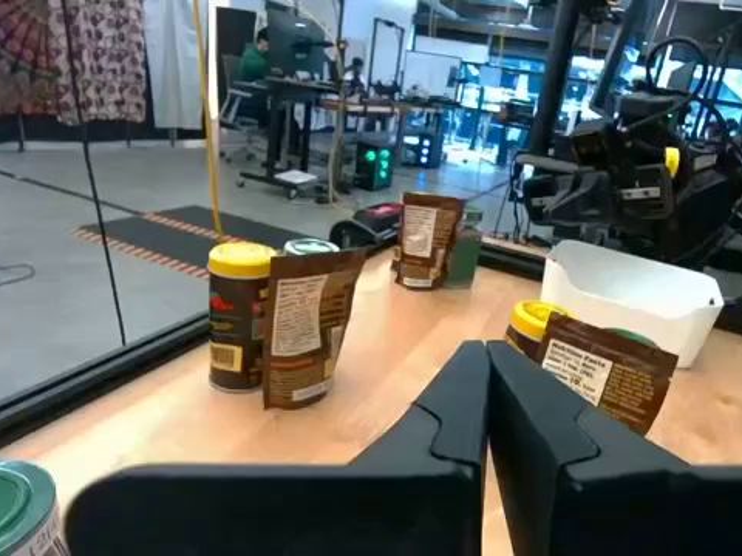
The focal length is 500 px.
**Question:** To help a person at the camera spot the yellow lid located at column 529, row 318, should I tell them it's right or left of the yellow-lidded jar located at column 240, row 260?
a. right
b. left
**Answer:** a. right

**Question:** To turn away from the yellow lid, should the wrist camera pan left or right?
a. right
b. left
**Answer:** b. left

